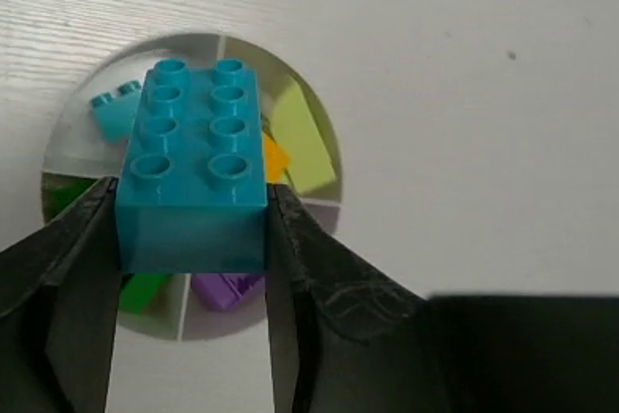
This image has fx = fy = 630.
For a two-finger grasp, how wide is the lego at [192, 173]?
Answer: 3.1 cm
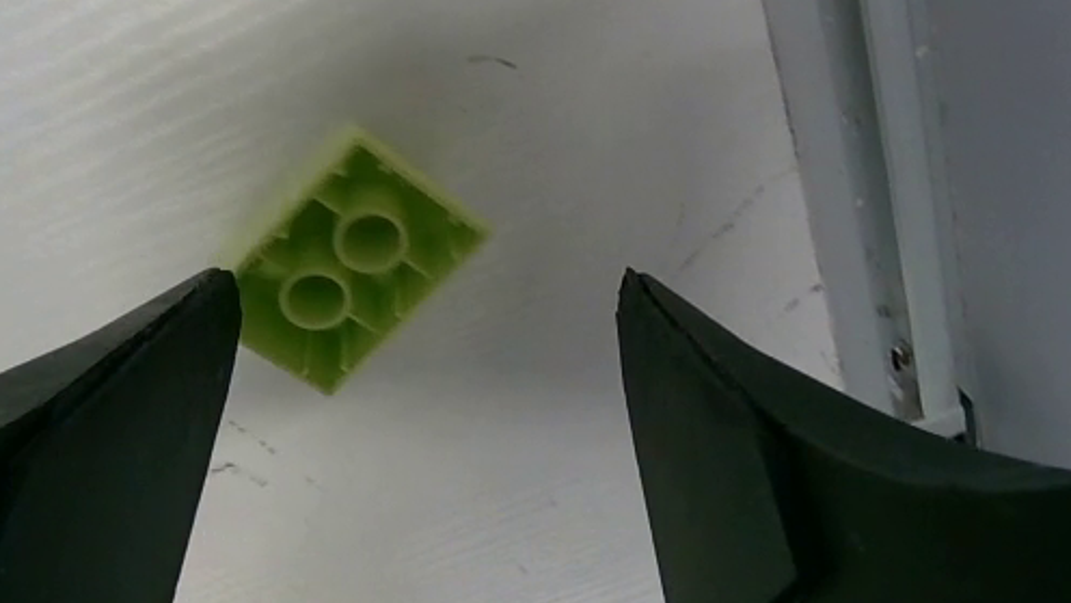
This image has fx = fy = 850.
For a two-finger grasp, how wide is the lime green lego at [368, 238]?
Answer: 3.1 cm
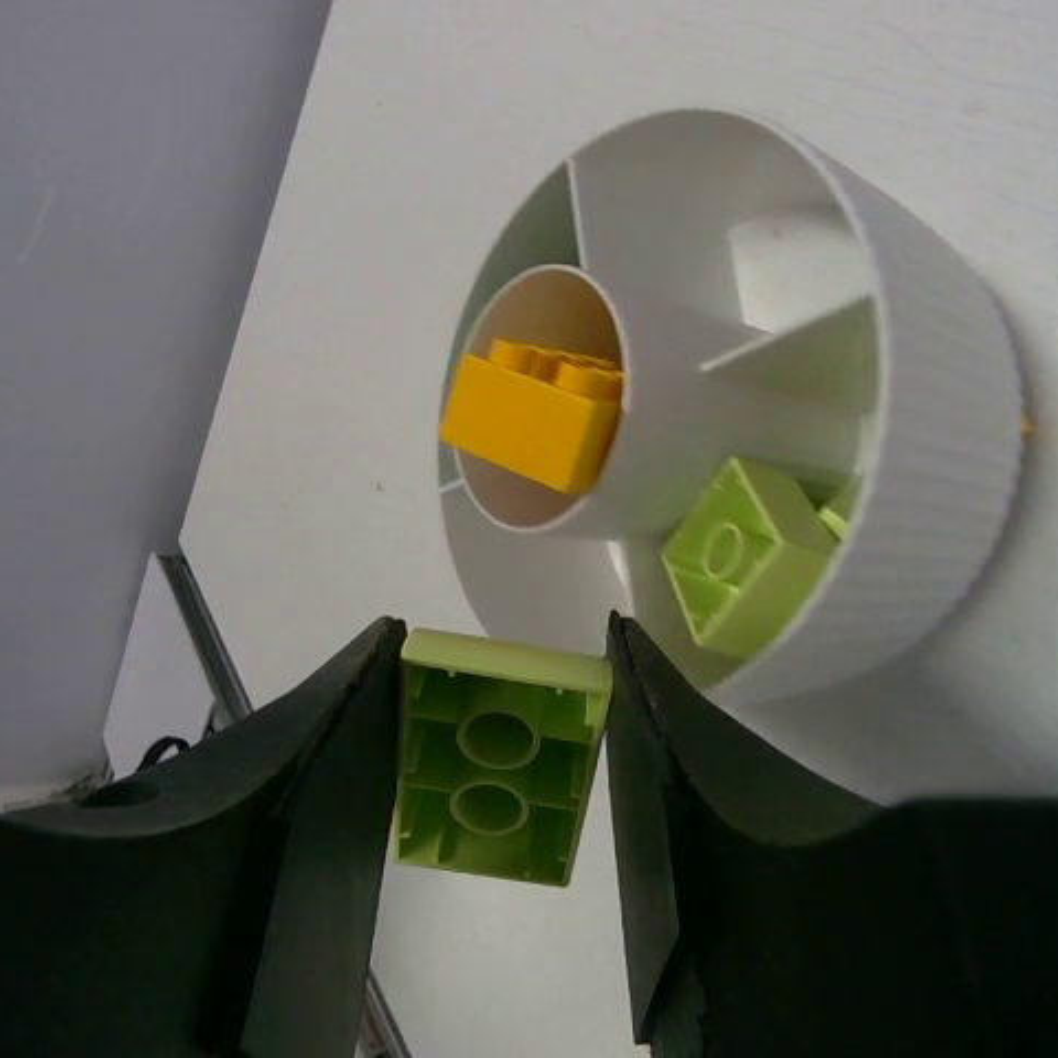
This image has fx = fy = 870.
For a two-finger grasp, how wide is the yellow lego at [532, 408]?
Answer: 3.5 cm
